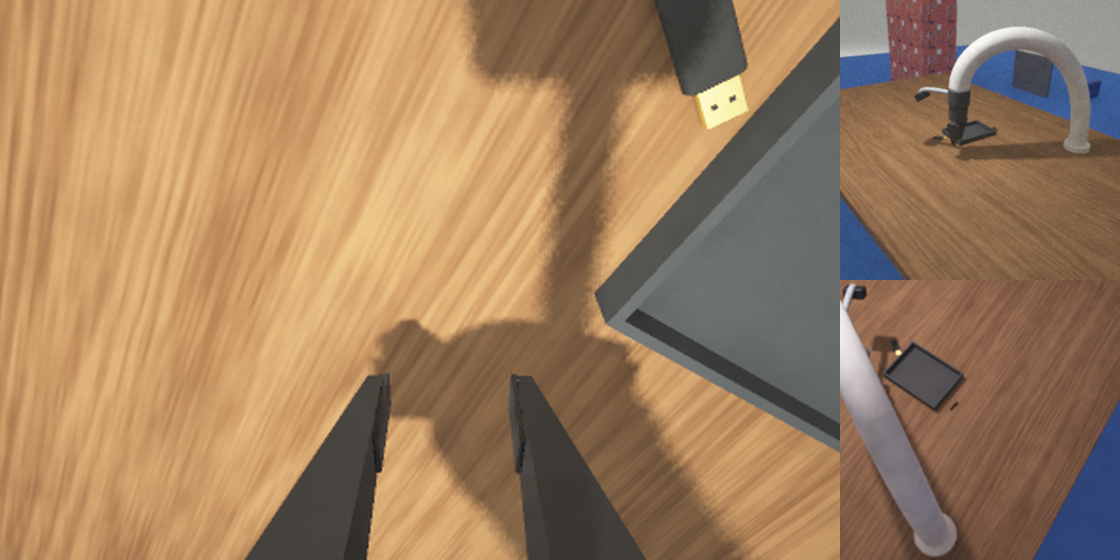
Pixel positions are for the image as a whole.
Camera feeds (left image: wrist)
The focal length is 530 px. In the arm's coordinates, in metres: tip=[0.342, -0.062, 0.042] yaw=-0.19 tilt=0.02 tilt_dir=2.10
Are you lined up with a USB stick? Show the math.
USB stick: at (702, 29)
Where the gripper would land: (452, 312)
Gap right in the image: about 0.066 m
Gap up in the image: about 0.100 m
Image right, in the arm's axes = (cos(yaw), sin(yaw)) = (cos(-0.19), sin(-0.19)) = (0.982, -0.189)
Image up, in the arm's axes = (-sin(yaw), cos(yaw)) = (0.189, 0.982)
Move = gap right * image right + gap up * image up = 0.066 * (0.982, -0.189) + 0.100 * (0.189, 0.982) = (0.084, 0.086) m
Target = tip + move = (0.342, -0.062) + (0.084, 0.086) = (0.426, 0.024) m
Length of the move = sqrt(0.084^2 + 0.086^2) = 0.120 m
Lined up (within 0.02 m)? 0.120 >= 0.02, so no
